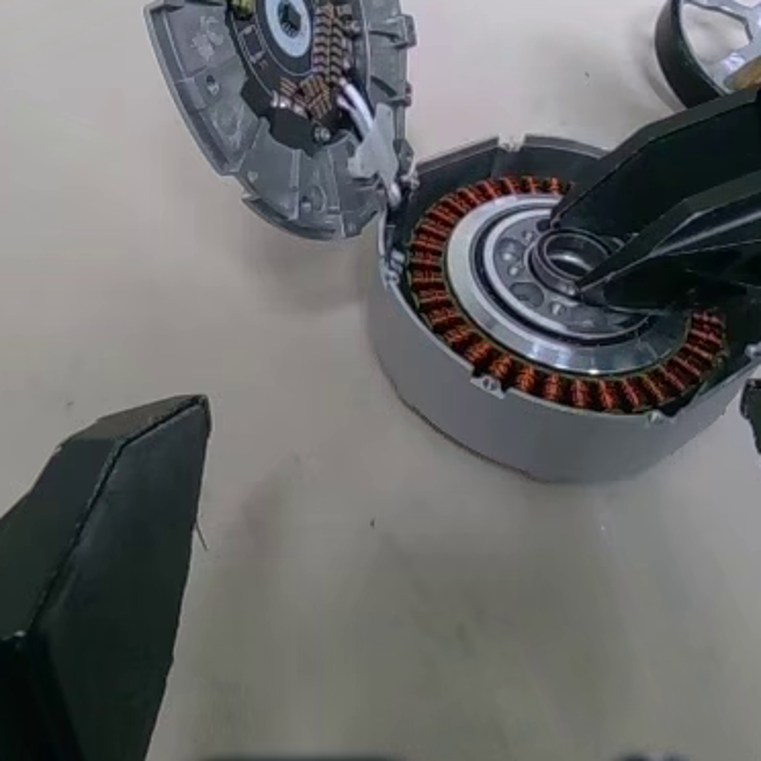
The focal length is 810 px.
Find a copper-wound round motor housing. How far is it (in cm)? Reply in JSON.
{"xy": [594, 397], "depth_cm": 14.5}
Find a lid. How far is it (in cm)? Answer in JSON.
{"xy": [279, 29], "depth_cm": 14.2}
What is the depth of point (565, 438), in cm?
14.4
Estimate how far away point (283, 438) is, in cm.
15.7
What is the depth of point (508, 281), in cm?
15.9
